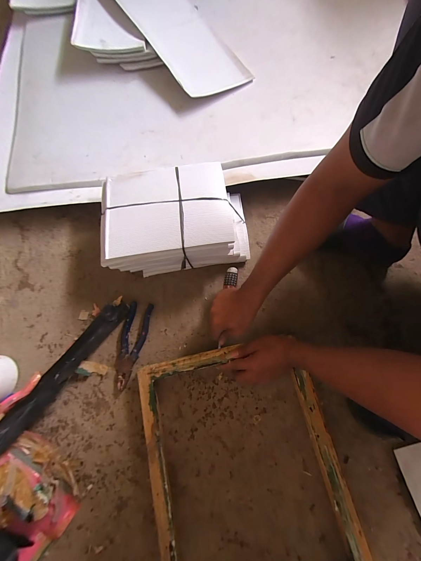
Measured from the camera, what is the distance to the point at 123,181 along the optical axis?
0.528 metres

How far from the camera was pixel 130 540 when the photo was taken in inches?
16.84

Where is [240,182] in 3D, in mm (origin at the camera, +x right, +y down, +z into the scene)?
(77, -250, 592)

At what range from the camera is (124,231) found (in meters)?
0.492

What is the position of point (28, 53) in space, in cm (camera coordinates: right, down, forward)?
(-56.4, -70.4, 72.2)

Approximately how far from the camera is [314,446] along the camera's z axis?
0.471 metres

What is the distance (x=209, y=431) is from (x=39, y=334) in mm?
448

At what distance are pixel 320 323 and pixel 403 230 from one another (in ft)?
0.873

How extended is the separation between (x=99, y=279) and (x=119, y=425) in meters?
0.335

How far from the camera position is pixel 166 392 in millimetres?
512

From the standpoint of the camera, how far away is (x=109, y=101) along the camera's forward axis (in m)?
0.670

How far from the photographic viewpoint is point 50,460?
0.453 m

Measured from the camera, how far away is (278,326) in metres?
0.549

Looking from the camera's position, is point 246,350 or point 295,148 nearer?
point 246,350

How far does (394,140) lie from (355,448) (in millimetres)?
554

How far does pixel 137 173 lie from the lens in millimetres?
533

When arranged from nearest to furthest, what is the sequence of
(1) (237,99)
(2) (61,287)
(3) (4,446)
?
(3) (4,446), (2) (61,287), (1) (237,99)

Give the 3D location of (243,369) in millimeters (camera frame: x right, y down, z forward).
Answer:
(67, 183, 481)

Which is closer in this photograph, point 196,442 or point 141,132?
point 196,442

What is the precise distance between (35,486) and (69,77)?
0.984 m

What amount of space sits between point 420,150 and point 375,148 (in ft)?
0.133

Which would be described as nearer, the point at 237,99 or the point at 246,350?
the point at 246,350

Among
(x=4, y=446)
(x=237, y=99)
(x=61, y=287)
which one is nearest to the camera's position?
(x=4, y=446)
